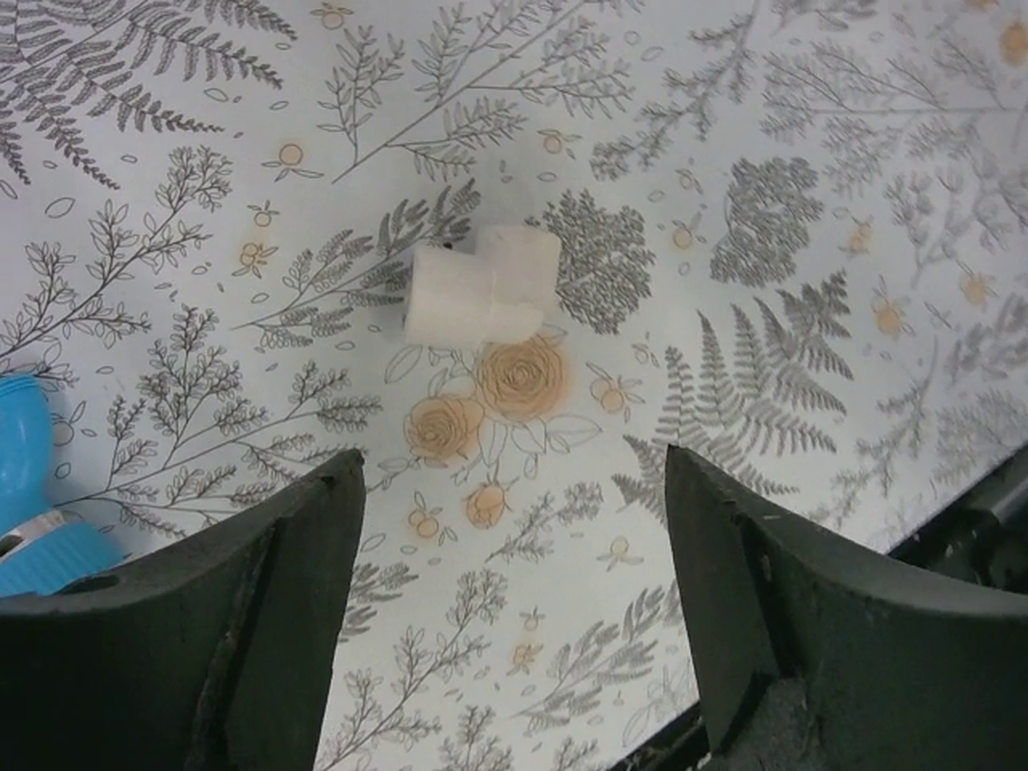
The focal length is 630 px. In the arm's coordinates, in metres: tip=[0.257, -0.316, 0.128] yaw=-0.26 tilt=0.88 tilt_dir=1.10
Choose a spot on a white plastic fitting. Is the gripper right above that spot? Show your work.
White plastic fitting: pixel (490, 296)
Going straight down, the gripper lands at: (448, 432)
Gap right in the image ≈ 0.011 m
Gap up in the image ≈ 0.053 m
Image right, in the arm's axes = (cos(yaw), sin(yaw)) = (cos(-0.26), sin(-0.26)) = (0.966, -0.257)
Image up, in the arm's axes = (-sin(yaw), cos(yaw)) = (0.257, 0.966)
Move = gap right × image right + gap up × image up = 0.011 × (0.966, -0.257) + 0.053 × (0.257, 0.966) = (0.024, 0.048) m
Goal = tip + move = (0.257, -0.316) + (0.024, 0.048) = (0.281, -0.268) m
Distance to move = √(0.024² + 0.048²) = 0.054 m
Lined up (within 0.02 m)? 0.054 ≥ 0.02, so no
